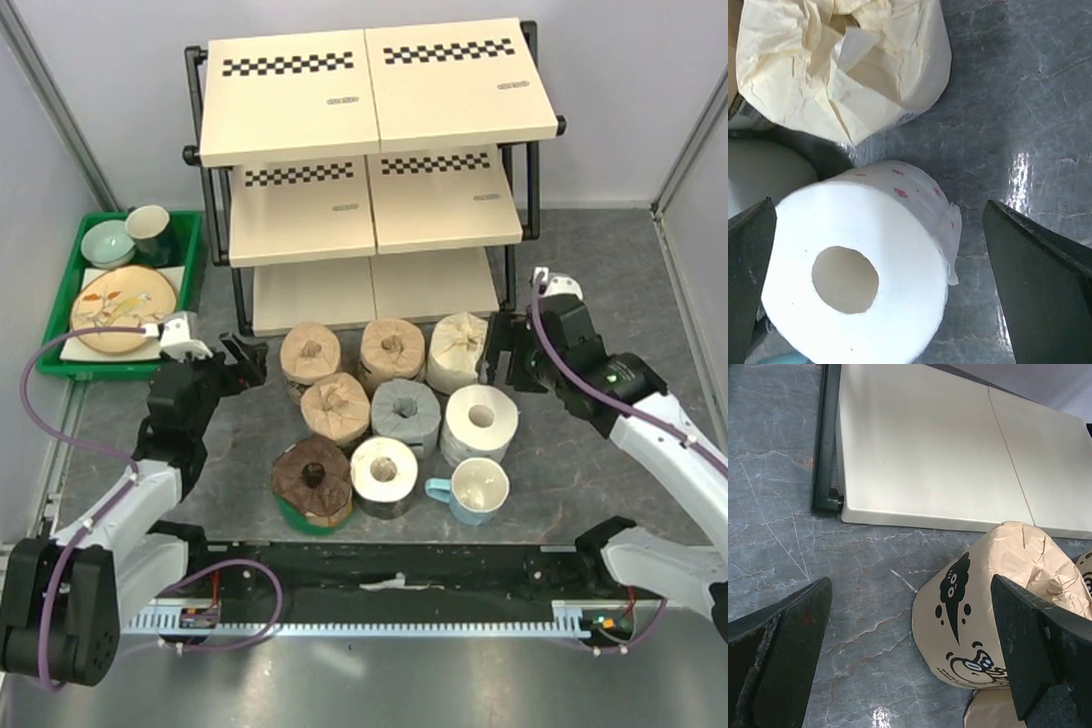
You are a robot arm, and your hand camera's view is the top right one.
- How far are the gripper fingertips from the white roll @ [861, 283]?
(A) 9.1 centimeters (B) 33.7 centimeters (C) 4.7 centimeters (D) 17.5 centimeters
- A
